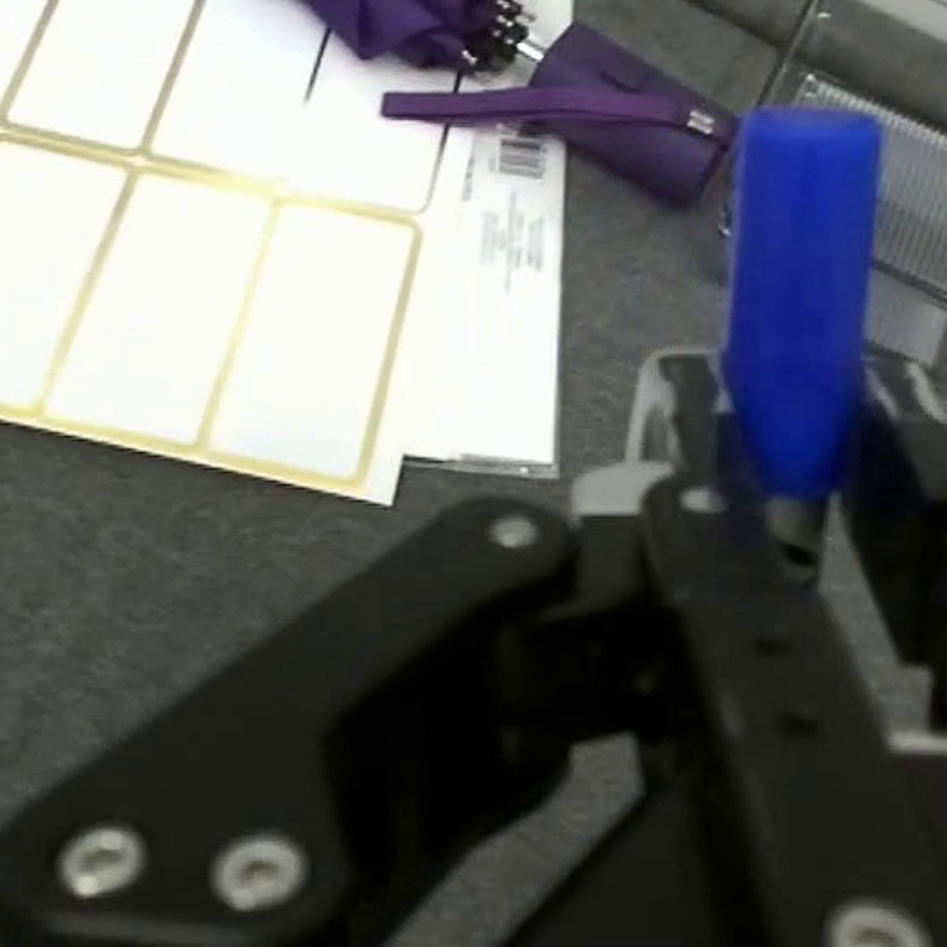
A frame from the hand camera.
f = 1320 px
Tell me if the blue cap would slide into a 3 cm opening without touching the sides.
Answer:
Yes.
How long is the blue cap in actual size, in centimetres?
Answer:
End to end, the blue cap spans about 4.7 cm.
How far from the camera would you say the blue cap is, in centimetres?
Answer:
From the lens, the blue cap is about 15.6 cm away.
